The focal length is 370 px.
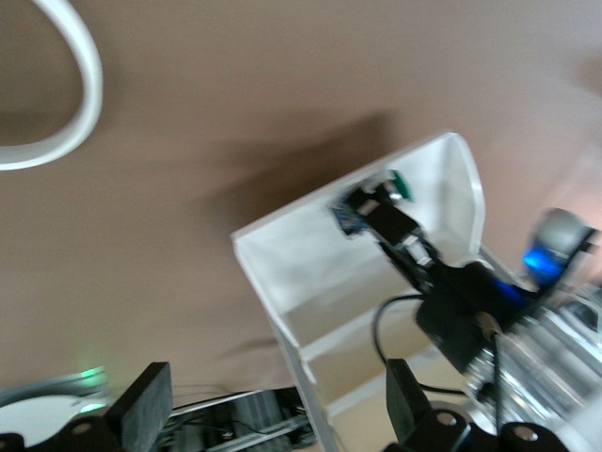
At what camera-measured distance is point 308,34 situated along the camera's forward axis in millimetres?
342

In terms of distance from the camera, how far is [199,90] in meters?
0.34

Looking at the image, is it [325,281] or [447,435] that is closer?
[447,435]

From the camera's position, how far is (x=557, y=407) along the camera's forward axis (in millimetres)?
260

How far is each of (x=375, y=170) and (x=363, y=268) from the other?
173 mm

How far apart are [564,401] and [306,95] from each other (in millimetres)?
346

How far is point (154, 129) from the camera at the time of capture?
34.9 centimetres

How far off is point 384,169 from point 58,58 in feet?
0.97

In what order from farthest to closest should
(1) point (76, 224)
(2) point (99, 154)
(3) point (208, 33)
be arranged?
(1) point (76, 224)
(2) point (99, 154)
(3) point (208, 33)

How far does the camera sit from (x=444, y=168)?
0.41 meters

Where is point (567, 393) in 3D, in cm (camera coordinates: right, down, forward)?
(18.9, 11.7, 26.0)

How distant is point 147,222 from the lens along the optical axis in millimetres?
421

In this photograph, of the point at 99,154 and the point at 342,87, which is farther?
the point at 342,87

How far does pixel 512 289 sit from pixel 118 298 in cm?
46.6

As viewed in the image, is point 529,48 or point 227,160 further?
point 529,48

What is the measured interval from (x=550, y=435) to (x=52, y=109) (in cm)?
38.0

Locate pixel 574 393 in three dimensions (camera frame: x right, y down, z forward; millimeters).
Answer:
(193, 116, 258)

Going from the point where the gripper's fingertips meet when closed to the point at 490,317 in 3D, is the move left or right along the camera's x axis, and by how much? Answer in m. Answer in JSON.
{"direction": "right", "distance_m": 0.161}

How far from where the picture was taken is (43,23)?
265 millimetres

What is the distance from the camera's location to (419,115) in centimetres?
46.1

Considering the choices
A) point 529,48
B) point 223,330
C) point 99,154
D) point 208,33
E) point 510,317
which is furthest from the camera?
point 223,330

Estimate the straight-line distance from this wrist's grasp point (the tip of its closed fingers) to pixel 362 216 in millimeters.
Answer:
221

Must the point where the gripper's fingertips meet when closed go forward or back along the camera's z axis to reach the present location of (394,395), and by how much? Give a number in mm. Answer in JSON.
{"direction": "back", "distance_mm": 30}

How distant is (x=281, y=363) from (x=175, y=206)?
1.752 ft

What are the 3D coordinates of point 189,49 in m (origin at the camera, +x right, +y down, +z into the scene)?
(-0.099, -0.156, 0.312)

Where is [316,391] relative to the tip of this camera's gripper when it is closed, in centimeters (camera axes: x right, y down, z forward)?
(2.5, 12.8, 26.5)

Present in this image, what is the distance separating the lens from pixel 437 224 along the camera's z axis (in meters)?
0.49
